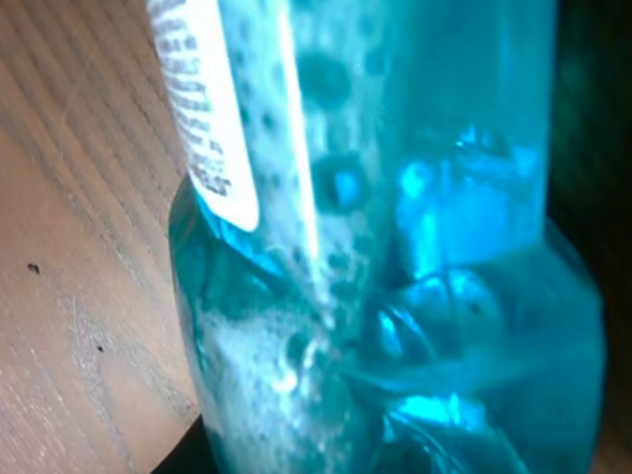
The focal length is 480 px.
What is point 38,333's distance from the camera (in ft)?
0.555

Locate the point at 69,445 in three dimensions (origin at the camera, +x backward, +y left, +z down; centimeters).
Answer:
(-18.8, 9.4, 8.0)

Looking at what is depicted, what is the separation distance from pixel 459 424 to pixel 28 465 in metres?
0.226

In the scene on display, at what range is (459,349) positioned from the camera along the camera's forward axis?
57mm

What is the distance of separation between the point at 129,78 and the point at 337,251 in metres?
0.078

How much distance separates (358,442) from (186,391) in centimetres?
9.4

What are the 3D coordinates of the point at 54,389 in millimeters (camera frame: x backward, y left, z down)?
(-178, 94, 55)

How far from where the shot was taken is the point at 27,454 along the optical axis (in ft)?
0.691

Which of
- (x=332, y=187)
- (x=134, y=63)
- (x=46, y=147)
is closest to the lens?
(x=332, y=187)

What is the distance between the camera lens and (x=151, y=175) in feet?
0.378

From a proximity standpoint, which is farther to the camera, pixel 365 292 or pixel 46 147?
pixel 46 147

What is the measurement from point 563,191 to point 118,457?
171mm

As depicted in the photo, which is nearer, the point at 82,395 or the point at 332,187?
the point at 332,187

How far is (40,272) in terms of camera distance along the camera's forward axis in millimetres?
154

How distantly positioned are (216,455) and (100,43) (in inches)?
3.63

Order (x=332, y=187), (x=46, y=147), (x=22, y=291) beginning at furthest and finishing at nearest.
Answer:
(x=22, y=291)
(x=46, y=147)
(x=332, y=187)

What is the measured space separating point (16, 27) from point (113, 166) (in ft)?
0.137

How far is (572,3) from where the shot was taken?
63 mm

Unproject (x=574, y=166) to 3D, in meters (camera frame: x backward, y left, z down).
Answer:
(-0.070, -0.039, -0.011)

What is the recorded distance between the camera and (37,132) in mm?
131

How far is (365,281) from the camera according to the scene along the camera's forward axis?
5.7cm

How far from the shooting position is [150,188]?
117mm

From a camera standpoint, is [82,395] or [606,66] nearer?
[606,66]
